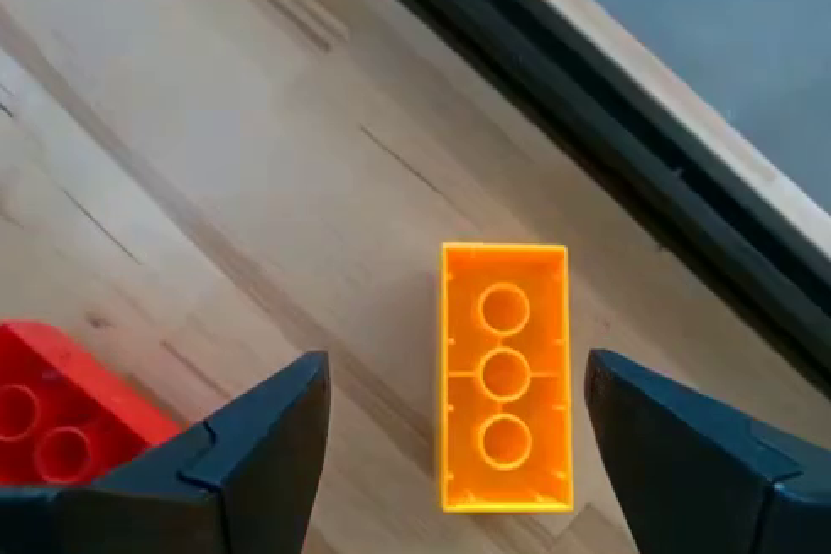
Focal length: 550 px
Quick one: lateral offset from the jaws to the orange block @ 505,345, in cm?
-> right by 1.3 cm
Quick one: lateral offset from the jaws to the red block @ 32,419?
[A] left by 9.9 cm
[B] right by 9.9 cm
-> [A] left by 9.9 cm
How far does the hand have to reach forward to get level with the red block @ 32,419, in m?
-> 0.012 m
